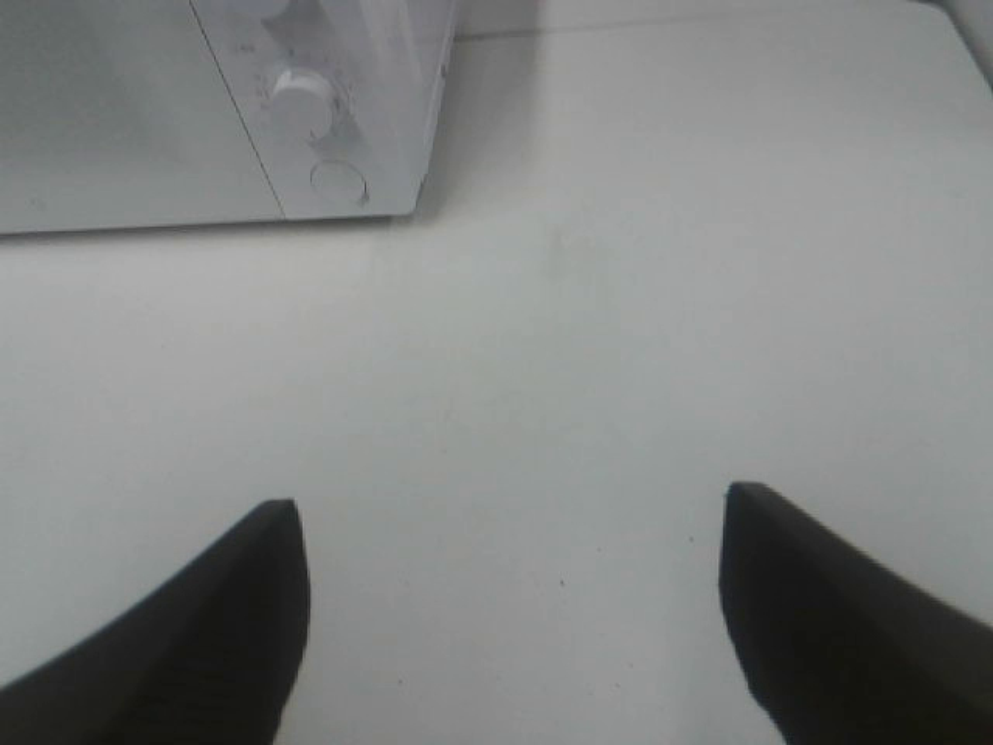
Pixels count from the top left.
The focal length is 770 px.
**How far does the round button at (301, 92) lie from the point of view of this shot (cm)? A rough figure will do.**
44

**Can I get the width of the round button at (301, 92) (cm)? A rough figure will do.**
4

